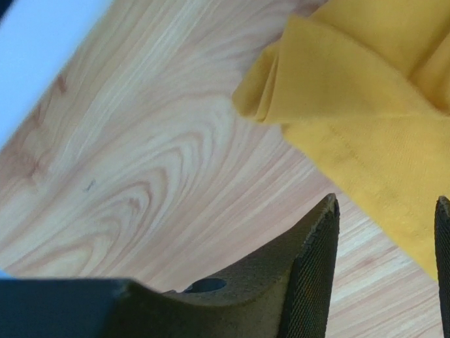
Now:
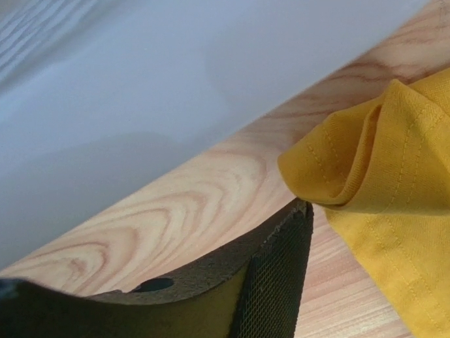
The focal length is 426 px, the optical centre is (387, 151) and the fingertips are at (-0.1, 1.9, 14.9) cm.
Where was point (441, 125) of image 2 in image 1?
[338, 44]
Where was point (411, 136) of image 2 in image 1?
[314, 60]
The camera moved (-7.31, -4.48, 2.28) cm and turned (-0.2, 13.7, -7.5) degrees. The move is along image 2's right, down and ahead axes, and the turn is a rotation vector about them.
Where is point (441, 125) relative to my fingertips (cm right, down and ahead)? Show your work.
Match in image 1: (338, 44)
Lens distortion: small
Corrected for the turn = (338, 44) rotated by (0.2, -13.7, 7.5) degrees = (246, 24)
Shift in x = 246 - 441 = -195 px
Pixels from centre = 246 - 387 = -141 px
Depth = (focal length × move right - pixels from centre × move ahead) / shift = (426 × (-7.31) - (-141) × 2.28) / (-195) = (-3114.06 - (-321.48)) / (-195) = -2792.58 / (-195) = 14.3 cm
Right of the camera = (x - centre x) × depth / focal length = (441 - 387) × 14.3 / 426 = 1.8 cm
Down from the camera = (y - centre y) × depth / focal length = (125 - 151) × 14.3 / 426 = -0.9 cm
Offset = (right, down, depth) - fingertips = (1.8, -0.9, 14.3) - (-0.1, 1.9, 14.9) = (1.9, -2.8, -0.6) cm
Would closing now pinch that exact spot? no
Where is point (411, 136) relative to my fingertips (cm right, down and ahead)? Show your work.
Match in image 1: (314, 60)
Lens distortion: small
Corrected for the turn = (314, 60) rotated by (0.2, -13.7, 7.5) degrees = (217, 36)
Shift in x = 217 - 411 = -194 px
Pixels from centre = 217 - 387 = -170 px
Depth = (focal length × move right - pixels from centre × move ahead) / shift = (426 × (-7.31) - (-170) × 2.28) / (-194) = (-3114.06 - (-387.6)) / (-194) = -2726.46 / (-194) = 14.1 cm
Right of the camera = (x - centre x) × depth / focal length = (411 - 387) × 14.1 / 426 = 0.8 cm
Down from the camera = (y - centre y) × depth / focal length = (136 - 151) × 14.1 / 426 = -0.5 cm
Offset = (right, down, depth) - fingertips = (0.8, -0.5, 14.1) - (-0.1, 1.9, 14.9) = (0.9, -2.4, -0.8) cm
Would closing now pinch that exact spot? no
